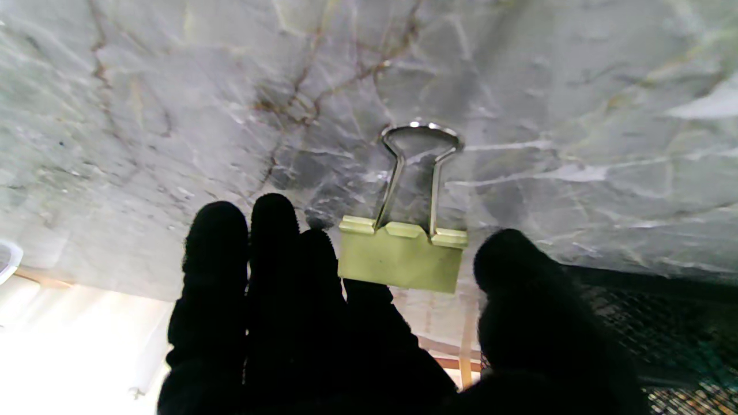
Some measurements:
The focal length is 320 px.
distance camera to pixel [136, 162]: 12.6 centimetres.
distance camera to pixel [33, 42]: 8.2 centimetres.
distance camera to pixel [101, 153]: 12.5 centimetres.
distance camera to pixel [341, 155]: 10.0 centimetres.
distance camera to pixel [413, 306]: 23.4 centimetres.
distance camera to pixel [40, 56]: 8.6 centimetres.
